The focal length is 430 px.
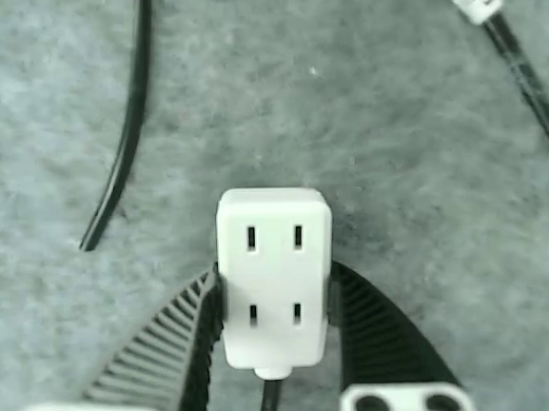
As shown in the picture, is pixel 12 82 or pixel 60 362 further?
pixel 60 362

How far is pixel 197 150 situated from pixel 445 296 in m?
0.085

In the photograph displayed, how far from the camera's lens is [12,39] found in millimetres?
104

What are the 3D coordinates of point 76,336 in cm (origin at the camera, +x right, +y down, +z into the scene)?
(-5.6, 3.7, 12.5)

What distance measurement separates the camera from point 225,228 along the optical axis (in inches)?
4.04

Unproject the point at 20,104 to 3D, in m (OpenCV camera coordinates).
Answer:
(-0.063, -0.025, 0.108)

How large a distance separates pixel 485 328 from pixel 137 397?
0.107m

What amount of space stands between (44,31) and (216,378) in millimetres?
105

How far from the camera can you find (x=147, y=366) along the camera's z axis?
0.082m

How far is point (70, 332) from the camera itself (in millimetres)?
124

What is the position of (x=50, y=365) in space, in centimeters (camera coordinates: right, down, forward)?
(-6.5, 4.6, 12.7)

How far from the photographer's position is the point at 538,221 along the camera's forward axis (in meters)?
0.128

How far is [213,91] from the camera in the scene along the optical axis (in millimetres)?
110

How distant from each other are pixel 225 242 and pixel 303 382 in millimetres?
59

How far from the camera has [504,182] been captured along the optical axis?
12.4cm

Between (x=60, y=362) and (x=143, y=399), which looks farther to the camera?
(x=60, y=362)

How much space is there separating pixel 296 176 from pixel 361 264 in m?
0.033

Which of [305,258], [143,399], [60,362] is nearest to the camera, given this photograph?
[143,399]

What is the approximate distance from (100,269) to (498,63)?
0.120 metres

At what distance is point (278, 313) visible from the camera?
0.360 feet

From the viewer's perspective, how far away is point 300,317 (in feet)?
0.363

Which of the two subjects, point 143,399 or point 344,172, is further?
point 344,172

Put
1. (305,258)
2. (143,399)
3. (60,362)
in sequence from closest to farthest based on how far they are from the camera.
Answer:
(143,399) < (305,258) < (60,362)
